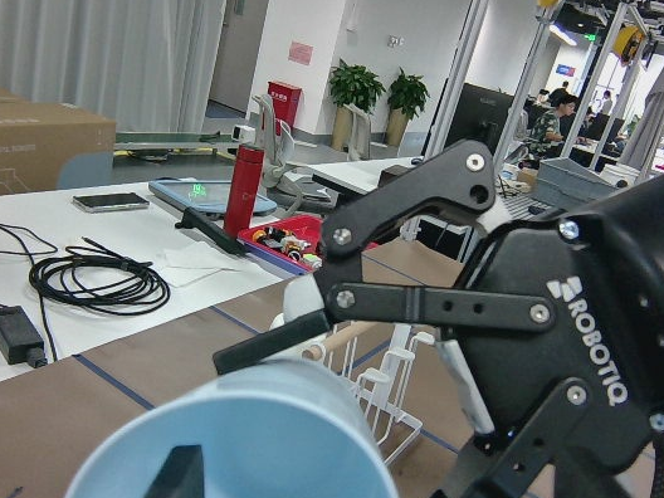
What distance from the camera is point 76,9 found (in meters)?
3.684

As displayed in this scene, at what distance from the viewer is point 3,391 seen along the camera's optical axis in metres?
0.636

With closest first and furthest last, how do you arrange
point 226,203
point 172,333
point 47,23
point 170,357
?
1. point 170,357
2. point 172,333
3. point 226,203
4. point 47,23

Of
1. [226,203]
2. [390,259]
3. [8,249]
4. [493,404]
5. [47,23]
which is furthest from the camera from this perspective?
[47,23]

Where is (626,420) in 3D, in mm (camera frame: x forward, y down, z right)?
(176, 52, 90)

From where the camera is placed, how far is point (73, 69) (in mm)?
3837

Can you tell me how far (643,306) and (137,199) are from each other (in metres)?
1.441

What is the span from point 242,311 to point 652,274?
2.672ft

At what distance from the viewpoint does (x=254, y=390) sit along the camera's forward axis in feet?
0.481

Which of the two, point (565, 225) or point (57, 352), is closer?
point (565, 225)

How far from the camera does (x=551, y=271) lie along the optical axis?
0.182m

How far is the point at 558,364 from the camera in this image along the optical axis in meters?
0.178

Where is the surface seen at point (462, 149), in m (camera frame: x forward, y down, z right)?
(0.188, -0.032, 0.042)

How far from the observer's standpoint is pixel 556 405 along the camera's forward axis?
0.172m

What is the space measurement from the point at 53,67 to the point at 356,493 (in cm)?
414.7

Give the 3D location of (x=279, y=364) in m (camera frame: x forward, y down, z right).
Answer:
(0.184, 0.036, -0.016)

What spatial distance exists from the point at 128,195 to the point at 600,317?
4.739ft

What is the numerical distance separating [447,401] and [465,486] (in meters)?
0.695

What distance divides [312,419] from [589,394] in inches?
3.37

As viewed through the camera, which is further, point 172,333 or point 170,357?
point 172,333

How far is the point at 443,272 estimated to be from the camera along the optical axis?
1.350 meters

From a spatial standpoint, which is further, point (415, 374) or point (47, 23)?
point (47, 23)

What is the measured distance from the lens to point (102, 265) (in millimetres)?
1116
